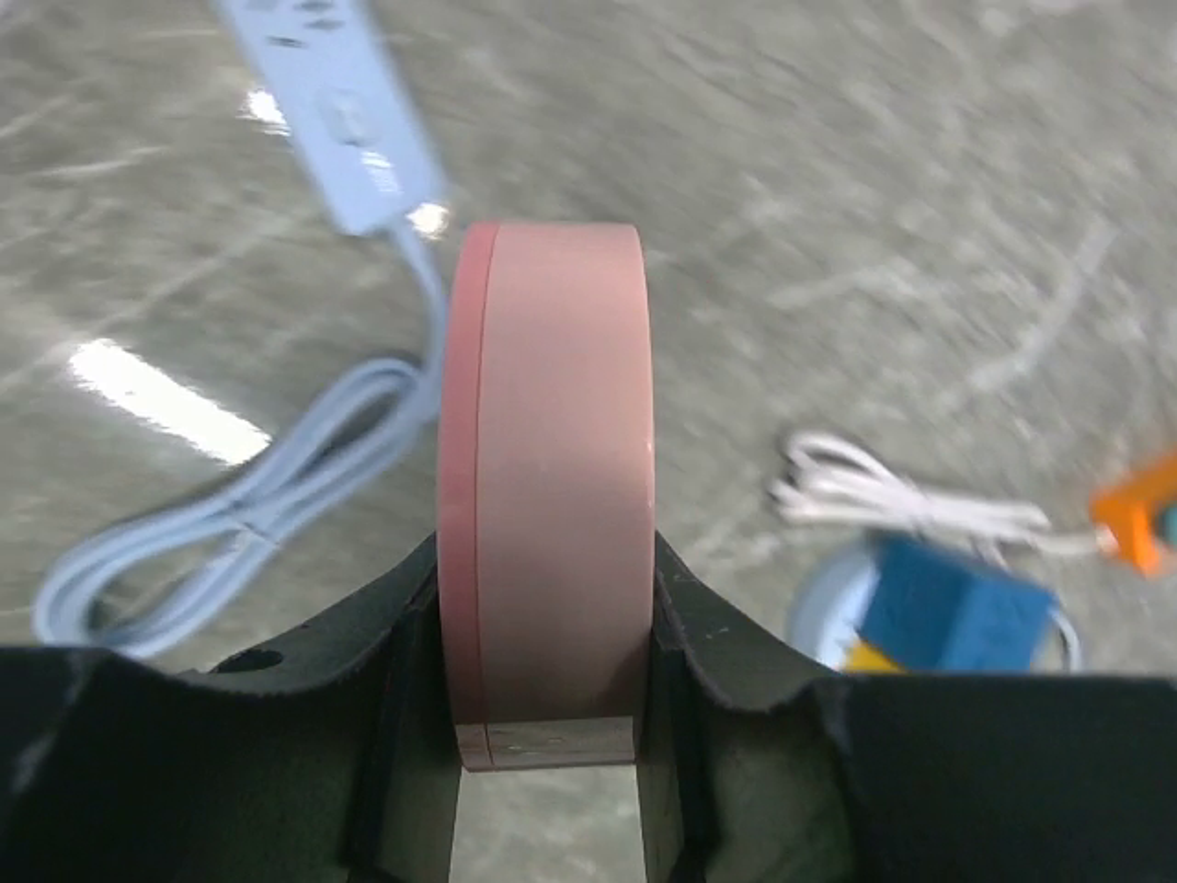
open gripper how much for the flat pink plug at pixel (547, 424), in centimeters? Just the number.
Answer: 2.8
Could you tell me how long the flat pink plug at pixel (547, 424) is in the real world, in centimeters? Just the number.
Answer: 8.5
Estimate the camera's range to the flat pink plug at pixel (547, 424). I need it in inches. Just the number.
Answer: 3.8
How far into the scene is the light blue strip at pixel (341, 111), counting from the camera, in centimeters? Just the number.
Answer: 25.8
